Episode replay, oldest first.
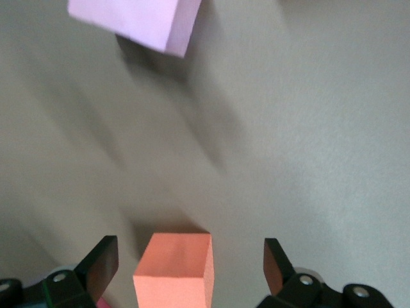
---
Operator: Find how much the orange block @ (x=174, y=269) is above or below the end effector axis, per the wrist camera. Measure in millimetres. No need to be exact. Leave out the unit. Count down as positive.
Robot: +38
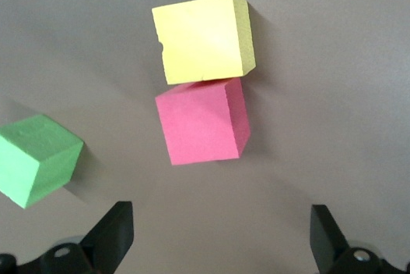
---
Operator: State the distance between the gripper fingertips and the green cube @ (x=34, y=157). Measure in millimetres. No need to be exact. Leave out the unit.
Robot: 223
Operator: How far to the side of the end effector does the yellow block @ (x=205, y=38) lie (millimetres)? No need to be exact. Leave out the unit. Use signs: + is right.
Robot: -17
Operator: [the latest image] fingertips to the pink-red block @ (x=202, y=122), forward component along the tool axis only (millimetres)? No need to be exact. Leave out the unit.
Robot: 78
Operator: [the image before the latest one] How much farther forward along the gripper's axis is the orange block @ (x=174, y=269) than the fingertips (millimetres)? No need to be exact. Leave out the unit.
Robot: 44
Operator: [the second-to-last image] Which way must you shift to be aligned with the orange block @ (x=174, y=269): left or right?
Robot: left
